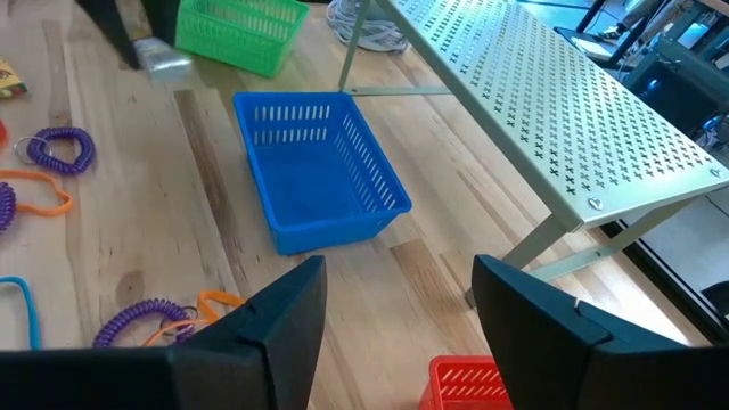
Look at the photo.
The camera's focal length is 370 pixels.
Give me the depth of the spot at pixel column 559, row 253.
(A) 3 inches
(B) 7 inches
(C) 34 inches
(D) 16 inches
=> D
How far apart, point to point, are the spot at pixel column 559, row 253 and the spot at pixel column 550, row 140?
(A) 18 inches
(B) 29 inches
(C) 11 inches
(D) 7 inches
=> D
Give an estimate of the distance between the spot at pixel column 645, row 62 and the spot at pixel column 113, row 269.
(A) 125 inches
(B) 206 inches
=> A
What depth would a depth sensor at the camera report for the spot at pixel column 113, row 269?
(A) 7 inches
(B) 10 inches
=> B
